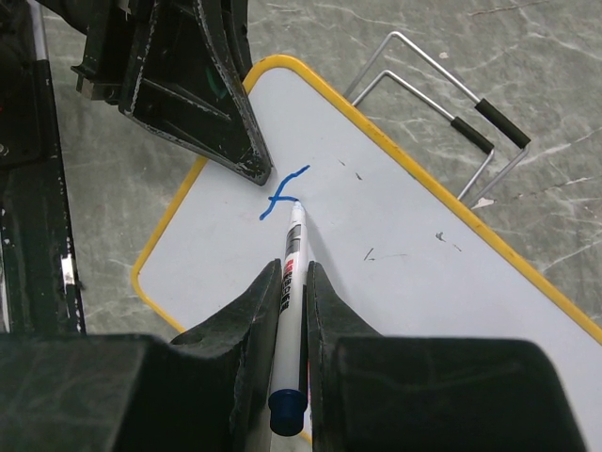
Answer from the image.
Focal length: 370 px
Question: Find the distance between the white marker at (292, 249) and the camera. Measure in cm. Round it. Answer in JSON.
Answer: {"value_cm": 16}

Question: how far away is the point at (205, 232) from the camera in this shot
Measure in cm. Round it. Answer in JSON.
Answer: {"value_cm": 23}

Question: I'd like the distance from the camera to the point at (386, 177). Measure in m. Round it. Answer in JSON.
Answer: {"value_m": 0.19}

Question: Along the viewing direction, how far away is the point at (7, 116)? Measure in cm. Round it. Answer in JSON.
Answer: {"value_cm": 37}

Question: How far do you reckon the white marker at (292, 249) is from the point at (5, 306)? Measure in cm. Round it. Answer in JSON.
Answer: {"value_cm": 34}

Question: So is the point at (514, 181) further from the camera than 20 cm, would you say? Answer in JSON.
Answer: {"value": true}

